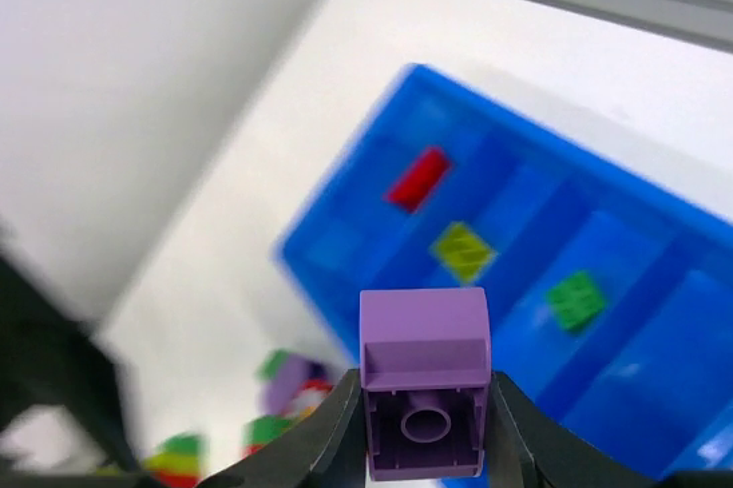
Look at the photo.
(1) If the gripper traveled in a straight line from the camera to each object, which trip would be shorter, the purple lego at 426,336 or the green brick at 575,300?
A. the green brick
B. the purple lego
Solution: B
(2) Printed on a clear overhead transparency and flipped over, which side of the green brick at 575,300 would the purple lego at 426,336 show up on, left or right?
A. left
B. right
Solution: B
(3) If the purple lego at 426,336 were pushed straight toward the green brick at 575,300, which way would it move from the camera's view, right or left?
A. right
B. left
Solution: A
